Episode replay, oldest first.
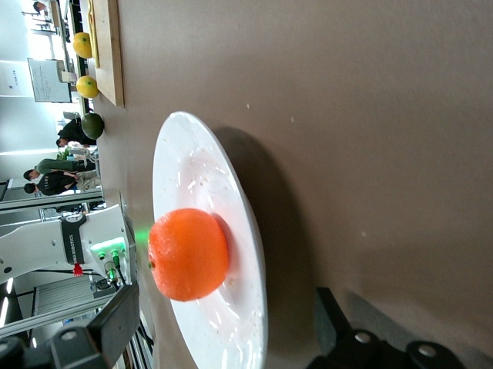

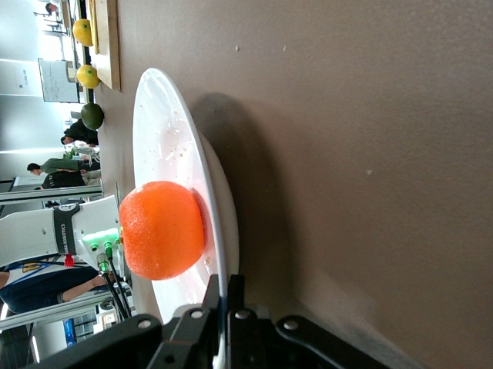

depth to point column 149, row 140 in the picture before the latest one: 465 mm
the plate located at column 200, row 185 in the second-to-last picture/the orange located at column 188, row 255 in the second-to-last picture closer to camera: the orange
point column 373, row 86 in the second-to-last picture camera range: 122 mm
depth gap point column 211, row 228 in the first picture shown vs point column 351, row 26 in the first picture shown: 113 mm
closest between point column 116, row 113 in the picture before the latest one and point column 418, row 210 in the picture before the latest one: point column 418, row 210 in the picture before the latest one
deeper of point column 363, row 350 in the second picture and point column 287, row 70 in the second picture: point column 287, row 70 in the second picture
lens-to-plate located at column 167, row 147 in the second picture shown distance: 262 mm
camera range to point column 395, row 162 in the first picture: 118 mm
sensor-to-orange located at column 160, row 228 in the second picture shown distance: 190 mm
